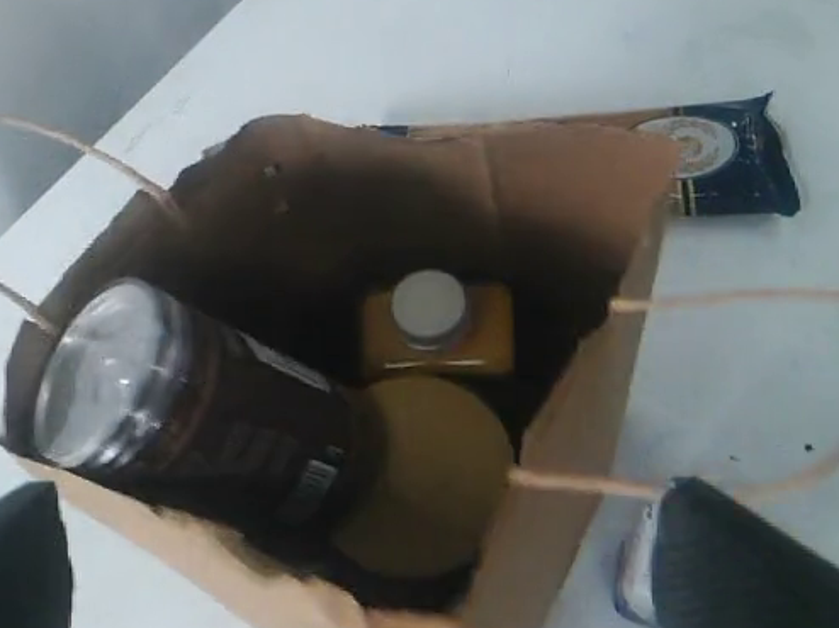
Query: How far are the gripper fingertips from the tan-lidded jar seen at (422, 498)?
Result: 24.3 cm
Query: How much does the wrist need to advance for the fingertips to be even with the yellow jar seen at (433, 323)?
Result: 27.6 cm
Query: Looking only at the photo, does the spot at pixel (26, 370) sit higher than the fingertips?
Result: yes
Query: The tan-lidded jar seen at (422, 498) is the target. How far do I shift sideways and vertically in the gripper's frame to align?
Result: right: 2.9 cm, then down: 12.6 cm
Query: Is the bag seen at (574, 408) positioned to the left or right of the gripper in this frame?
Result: right
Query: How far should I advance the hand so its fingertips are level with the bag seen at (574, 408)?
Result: 15.2 cm
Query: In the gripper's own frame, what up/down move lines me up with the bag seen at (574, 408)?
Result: down: 5.6 cm
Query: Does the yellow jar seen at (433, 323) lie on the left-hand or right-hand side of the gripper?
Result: right
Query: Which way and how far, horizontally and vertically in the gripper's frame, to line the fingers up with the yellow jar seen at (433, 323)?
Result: right: 3.9 cm, then down: 7.3 cm
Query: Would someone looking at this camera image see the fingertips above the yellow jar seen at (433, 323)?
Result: no
